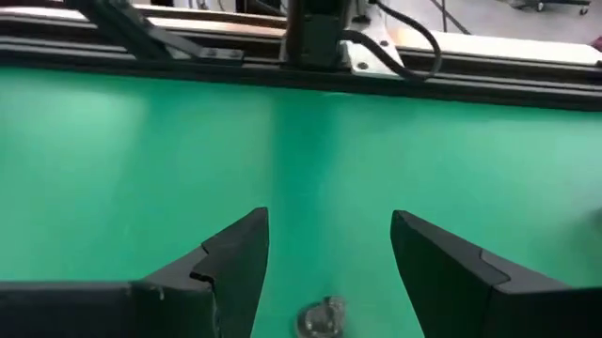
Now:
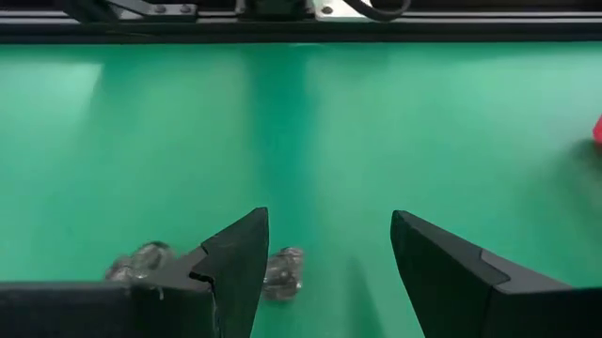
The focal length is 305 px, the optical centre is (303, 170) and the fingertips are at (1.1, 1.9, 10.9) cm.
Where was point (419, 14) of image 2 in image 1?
[448, 76]
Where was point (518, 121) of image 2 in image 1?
[538, 184]
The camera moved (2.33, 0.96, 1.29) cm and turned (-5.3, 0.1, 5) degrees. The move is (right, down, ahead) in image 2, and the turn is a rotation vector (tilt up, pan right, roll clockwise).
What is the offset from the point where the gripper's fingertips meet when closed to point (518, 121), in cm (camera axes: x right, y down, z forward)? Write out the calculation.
In image 1: (538, 184)
Lens distortion: small
Without the rotation = (538, 184) rotated by (5.3, -0.1, -5) degrees = (537, 135)
Shift in x = 537 - 518 = 19 px
Pixels from centre = 537 - 303 = 234 px
Depth = (focal length × move right - pixels from centre × move ahead) / shift = (305 × 2.33 - 234 × 1.29) / 19 = (710.65 - 301.86) / 19 = 408.79 / 19 = 21.5 cm
Right of the camera ≈ 15.4 cm
Down from the camera ≈ -3.5 cm
Offset = (right, down, depth) - fingertips = (15.4, -3.5, 21.5) - (1.1, 1.9, 10.9) = (14.3, -5.4, 10.6) cm
Between the fingers? no
